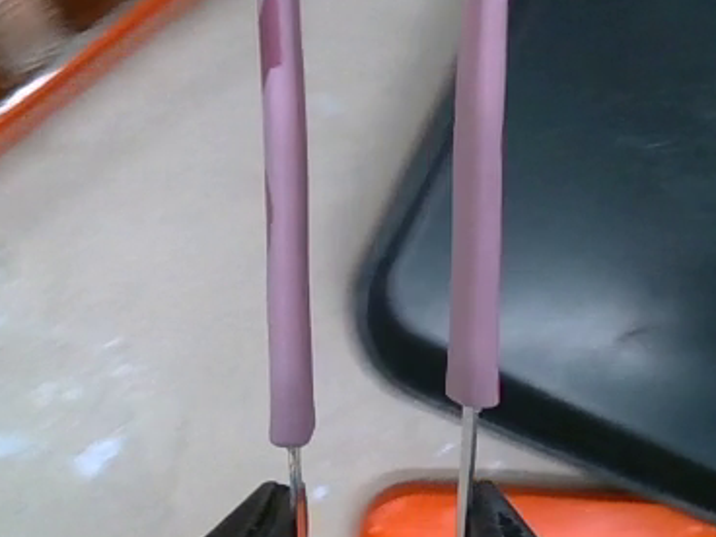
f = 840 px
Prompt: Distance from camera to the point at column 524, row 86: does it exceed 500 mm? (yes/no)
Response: No.

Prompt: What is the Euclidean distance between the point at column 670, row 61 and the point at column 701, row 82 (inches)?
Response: 0.5 in.

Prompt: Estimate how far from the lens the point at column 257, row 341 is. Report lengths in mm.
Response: 315 mm.

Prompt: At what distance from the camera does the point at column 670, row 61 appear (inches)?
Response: 11.3 in.

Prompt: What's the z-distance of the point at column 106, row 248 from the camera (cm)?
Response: 30.2 cm.

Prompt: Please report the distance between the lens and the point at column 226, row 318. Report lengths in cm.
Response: 31.2 cm.

